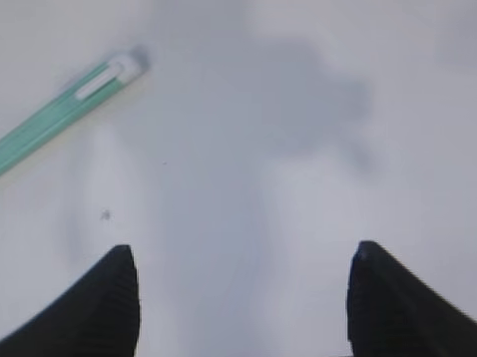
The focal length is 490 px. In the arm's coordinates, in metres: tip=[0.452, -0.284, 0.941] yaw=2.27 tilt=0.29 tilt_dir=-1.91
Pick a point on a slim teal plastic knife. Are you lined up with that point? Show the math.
Slim teal plastic knife: at (106, 79)
Spot straight below the gripper: (275, 154)
Gap right in the picture ≈ -0.089 m
Gap up in the picture ≈ 0.041 m
Picture right, in the arm's axes = (cos(yaw), sin(yaw)) = (cos(2.27), sin(2.27)) = (-0.644, 0.765)
Picture up, in the arm's axes = (-sin(yaw), cos(yaw)) = (-0.765, -0.644)
Move = gap right · picture right + gap up · picture up = -0.089 · (-0.644, 0.765) + 0.041 · (-0.765, -0.644) = (0.026, -0.094) m
New position = tip + move = (0.452, -0.284) + (0.026, -0.094) = (0.478, -0.378) m
Length of the move = √(0.026² + (-0.094)²) = 0.098 m
Lined up (within 0.02 m)? 0.098 ≥ 0.02, so no
